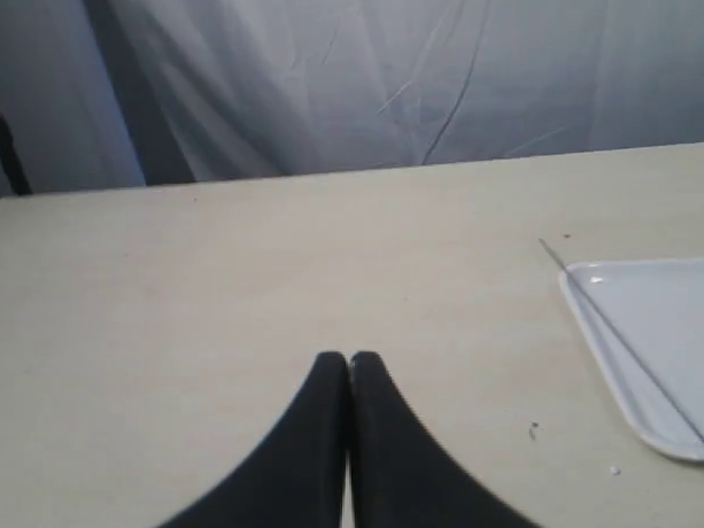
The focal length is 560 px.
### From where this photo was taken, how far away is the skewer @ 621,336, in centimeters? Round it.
Looks like 42 centimeters.

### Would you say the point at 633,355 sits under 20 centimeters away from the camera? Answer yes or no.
no

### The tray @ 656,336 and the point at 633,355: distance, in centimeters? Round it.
They're about 3 centimeters apart.

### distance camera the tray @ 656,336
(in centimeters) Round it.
Approximately 42 centimeters.

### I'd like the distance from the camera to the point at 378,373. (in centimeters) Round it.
11 centimeters, roughly.

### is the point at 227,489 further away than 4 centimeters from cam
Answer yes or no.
yes

